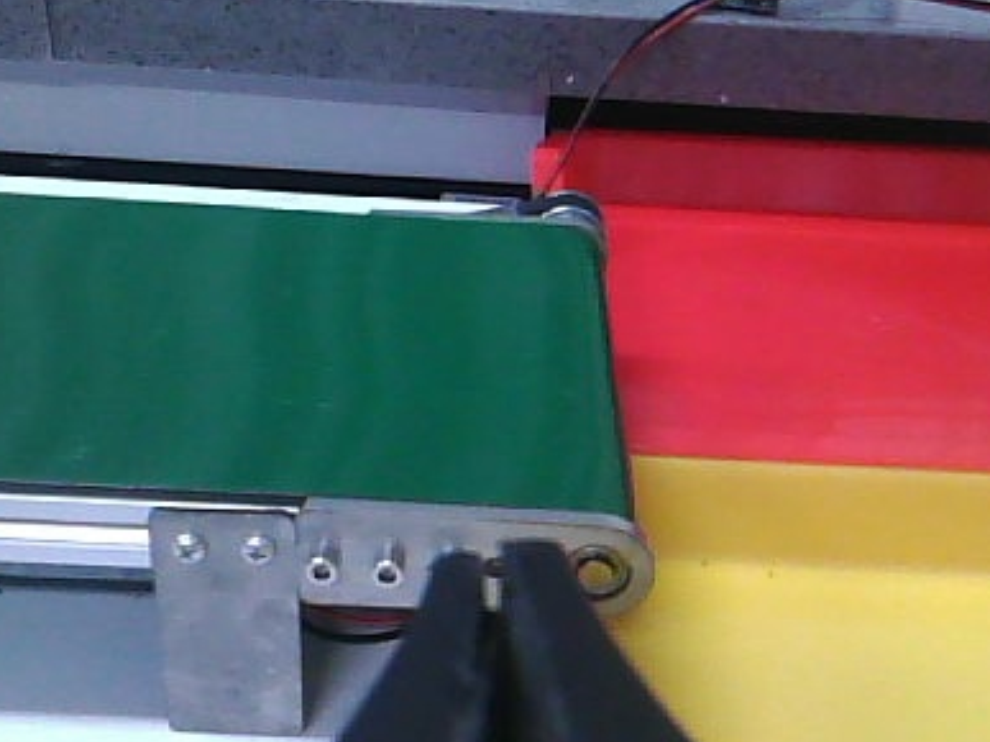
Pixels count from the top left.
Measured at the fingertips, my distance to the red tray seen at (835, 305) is 16.8 inches.
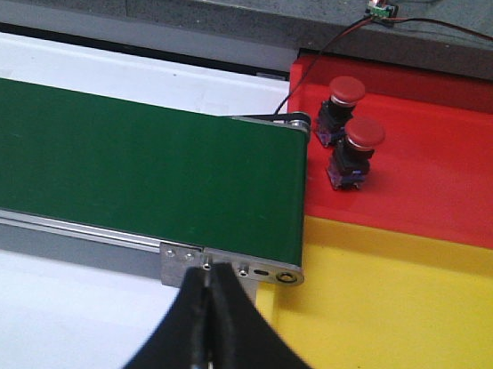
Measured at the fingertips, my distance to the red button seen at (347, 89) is 15.5 inches.
